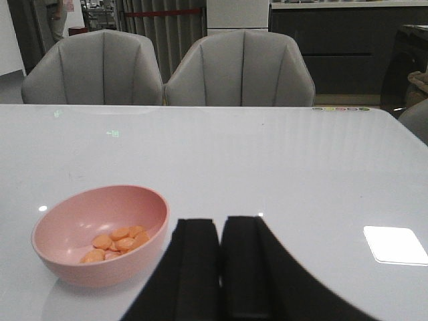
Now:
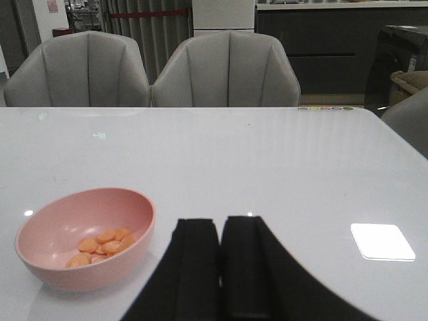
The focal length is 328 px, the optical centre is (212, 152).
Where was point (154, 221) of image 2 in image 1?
[167, 219]
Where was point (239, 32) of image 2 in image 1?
[254, 31]
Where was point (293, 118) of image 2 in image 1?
[308, 118]
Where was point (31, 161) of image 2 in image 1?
[47, 157]
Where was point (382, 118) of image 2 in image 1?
[399, 119]
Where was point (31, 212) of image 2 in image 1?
[45, 207]
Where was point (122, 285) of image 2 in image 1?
[135, 282]
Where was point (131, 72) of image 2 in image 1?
[145, 71]
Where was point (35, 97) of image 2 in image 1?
[51, 95]
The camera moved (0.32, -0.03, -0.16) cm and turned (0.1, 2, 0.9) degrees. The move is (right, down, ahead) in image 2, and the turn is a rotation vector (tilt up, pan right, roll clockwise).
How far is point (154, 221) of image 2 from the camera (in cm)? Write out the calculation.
Match in image 1: (167, 219)
Lens distortion: small
Corrected for the turn = (167, 219) rotated by (-0.1, -2, -0.9) degrees = (156, 221)
Disparity in x = 156 - 154 = 2 px, too small to triangulate
Depth ≈ 33.6 cm
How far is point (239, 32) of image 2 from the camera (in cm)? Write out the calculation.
Match in image 1: (254, 31)
Lens distortion: small
Corrected for the turn = (254, 31) rotated by (-0.1, -2, -0.9) degrees = (240, 32)
Disparity in x = 240 - 239 = 1 px, too small to triangulate
Depth ≈ 114.2 cm
